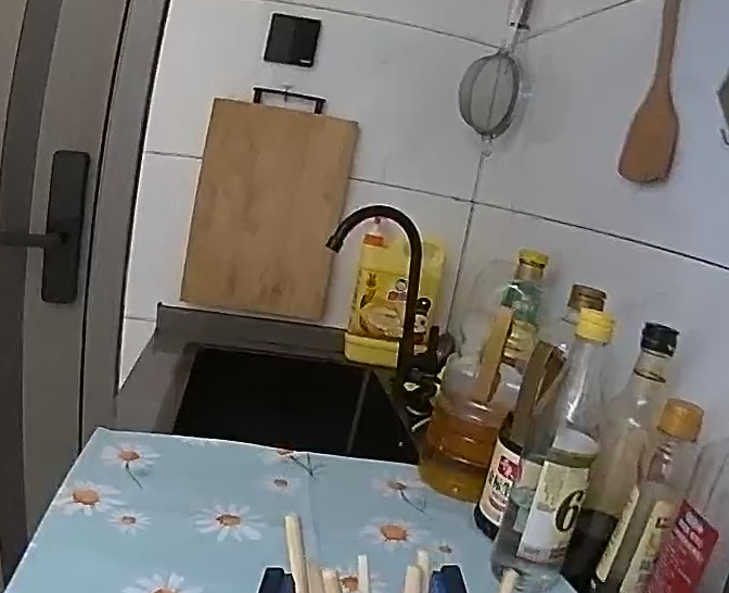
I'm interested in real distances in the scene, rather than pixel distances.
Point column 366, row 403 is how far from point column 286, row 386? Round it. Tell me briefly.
Best guess: 0.14 m.
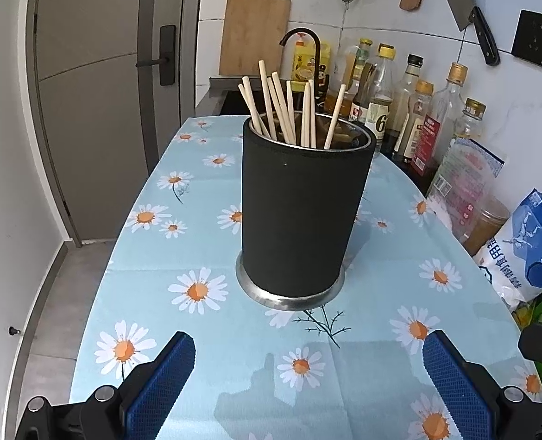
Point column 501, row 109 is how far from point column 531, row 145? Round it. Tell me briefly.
Best guess: 0.09 m.
